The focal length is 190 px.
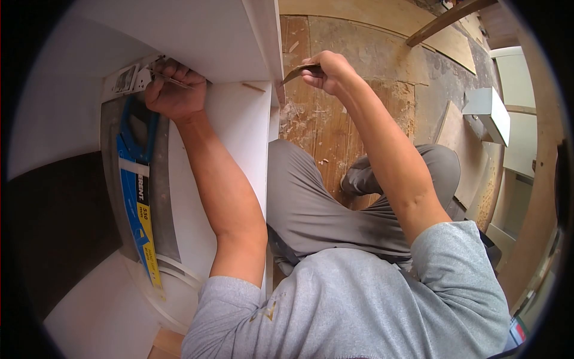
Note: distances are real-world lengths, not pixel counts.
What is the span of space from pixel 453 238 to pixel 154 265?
700mm

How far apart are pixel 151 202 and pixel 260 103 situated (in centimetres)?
36.7

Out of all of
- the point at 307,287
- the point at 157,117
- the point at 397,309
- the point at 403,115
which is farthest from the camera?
the point at 403,115

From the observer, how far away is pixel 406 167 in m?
0.262

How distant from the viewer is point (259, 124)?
1.103 feet

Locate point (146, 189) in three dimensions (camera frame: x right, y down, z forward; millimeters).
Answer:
(-347, 9, 352)

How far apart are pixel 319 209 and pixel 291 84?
0.543 metres

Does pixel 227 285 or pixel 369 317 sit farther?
pixel 227 285

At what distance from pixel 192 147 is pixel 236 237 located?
180mm

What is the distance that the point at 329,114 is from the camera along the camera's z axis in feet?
2.404

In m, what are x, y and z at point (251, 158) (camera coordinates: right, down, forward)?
(-0.071, -0.052, 0.347)

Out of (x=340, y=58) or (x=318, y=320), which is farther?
(x=340, y=58)

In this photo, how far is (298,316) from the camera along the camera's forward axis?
206mm

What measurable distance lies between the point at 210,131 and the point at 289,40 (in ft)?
2.158

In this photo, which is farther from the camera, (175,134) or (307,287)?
(175,134)

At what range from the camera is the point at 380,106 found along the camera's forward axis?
280 millimetres

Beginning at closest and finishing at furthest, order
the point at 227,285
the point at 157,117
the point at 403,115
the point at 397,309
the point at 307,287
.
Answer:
1. the point at 397,309
2. the point at 227,285
3. the point at 307,287
4. the point at 157,117
5. the point at 403,115

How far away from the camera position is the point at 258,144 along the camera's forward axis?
345mm

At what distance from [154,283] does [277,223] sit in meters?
0.484

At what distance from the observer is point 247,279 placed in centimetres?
25.4

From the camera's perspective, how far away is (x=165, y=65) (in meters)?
0.169

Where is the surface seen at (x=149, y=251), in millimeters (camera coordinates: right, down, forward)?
(-405, 193, 399)

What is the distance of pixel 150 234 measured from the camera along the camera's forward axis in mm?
383
